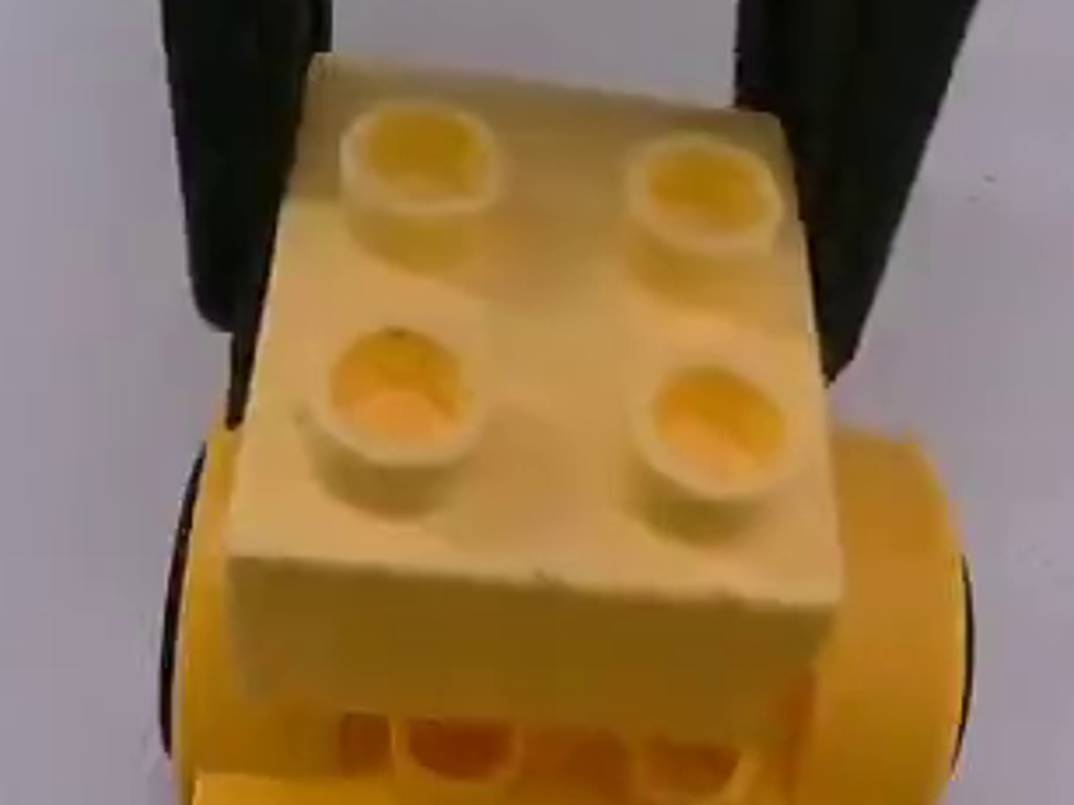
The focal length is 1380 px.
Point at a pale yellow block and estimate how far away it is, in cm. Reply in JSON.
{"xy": [547, 341], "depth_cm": 7.7}
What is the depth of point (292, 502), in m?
0.07
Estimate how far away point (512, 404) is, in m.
0.07
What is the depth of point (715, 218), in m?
0.08
